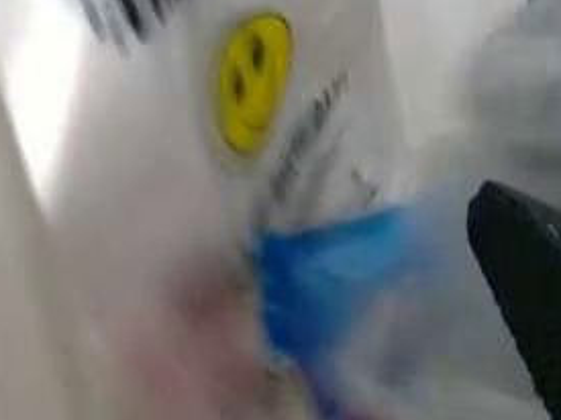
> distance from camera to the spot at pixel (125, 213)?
about 33.7 cm
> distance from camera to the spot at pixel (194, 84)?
about 37.9 cm
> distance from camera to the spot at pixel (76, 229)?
about 31.9 cm
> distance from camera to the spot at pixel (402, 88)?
about 63.1 cm
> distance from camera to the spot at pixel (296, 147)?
about 49.1 cm
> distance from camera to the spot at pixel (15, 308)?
about 34.8 cm
